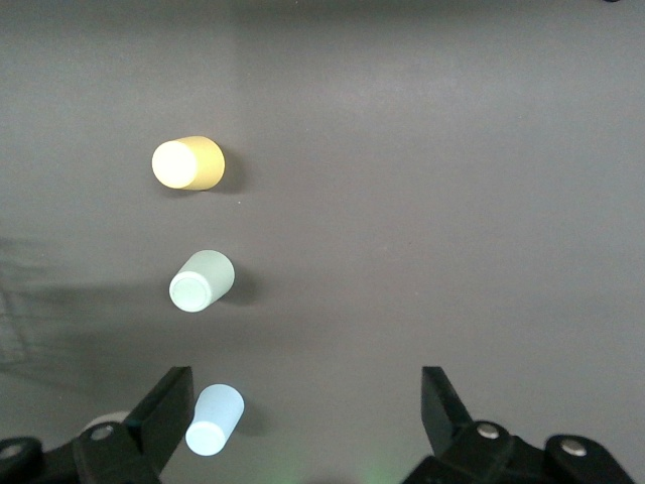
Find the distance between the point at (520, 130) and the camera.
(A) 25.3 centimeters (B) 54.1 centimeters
(B)
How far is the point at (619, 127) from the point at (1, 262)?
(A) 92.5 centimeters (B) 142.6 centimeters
(A)
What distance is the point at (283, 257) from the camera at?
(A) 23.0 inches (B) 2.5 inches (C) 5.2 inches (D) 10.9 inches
(A)
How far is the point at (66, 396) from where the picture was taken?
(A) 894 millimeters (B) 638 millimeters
(B)
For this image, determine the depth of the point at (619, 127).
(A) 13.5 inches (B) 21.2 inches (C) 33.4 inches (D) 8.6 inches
(B)
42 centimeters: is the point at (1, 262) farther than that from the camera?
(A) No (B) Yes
(B)
